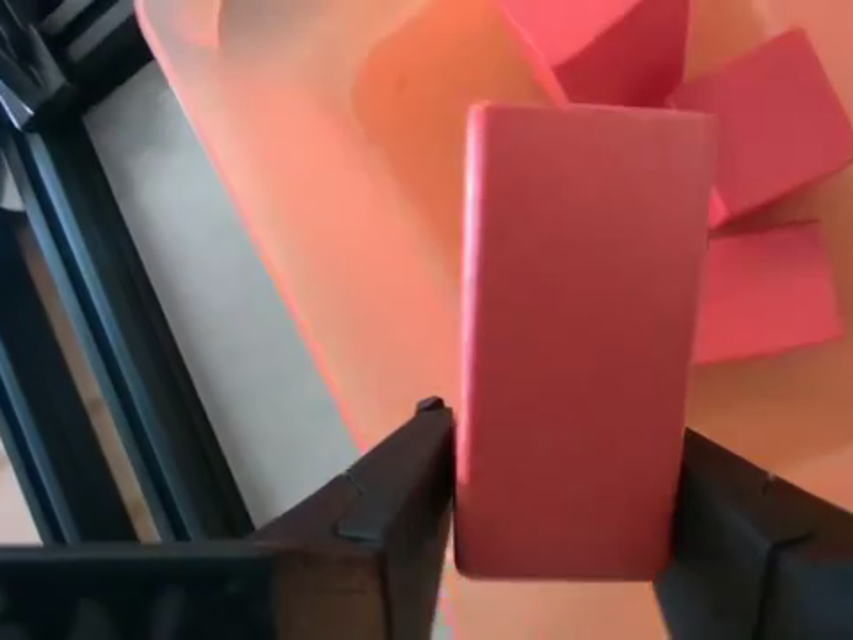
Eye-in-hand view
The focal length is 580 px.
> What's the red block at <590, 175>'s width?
roughly 1.2 inches
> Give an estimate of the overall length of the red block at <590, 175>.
roughly 2.5 inches
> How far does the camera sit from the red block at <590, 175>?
roughly 2.8 inches
